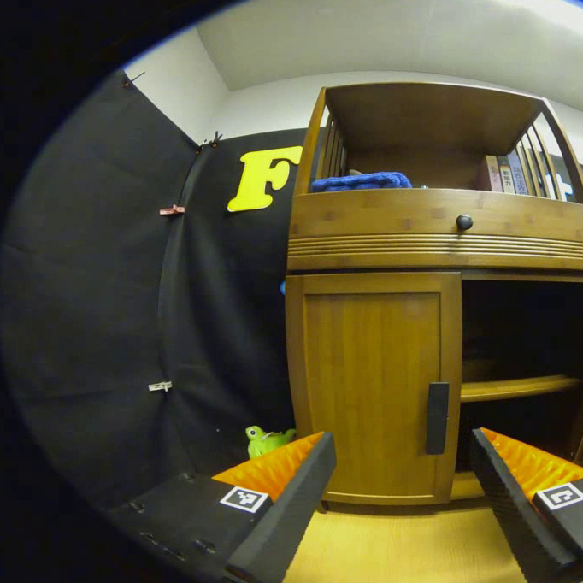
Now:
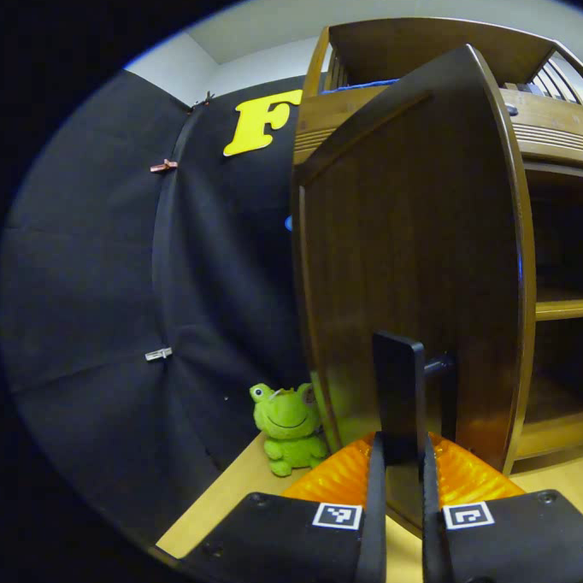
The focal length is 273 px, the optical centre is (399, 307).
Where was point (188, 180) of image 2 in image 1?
[194, 230]
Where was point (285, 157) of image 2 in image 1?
[282, 224]
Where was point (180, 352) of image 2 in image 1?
[180, 387]
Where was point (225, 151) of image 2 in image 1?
[229, 206]
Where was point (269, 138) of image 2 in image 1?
[269, 198]
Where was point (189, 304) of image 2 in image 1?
[190, 346]
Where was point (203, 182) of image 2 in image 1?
[208, 234]
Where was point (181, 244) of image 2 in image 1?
[186, 290]
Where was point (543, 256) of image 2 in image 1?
[504, 329]
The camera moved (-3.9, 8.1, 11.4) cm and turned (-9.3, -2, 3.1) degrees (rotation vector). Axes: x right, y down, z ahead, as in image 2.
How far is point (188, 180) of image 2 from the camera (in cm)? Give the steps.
In image 1: (194, 230)
Lens distortion: too large to triangulate
Depth by eye ≈ 62.1 cm
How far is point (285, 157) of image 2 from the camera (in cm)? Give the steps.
In image 1: (282, 224)
Lens distortion: too large to triangulate
Depth by eye ≈ 67.1 cm
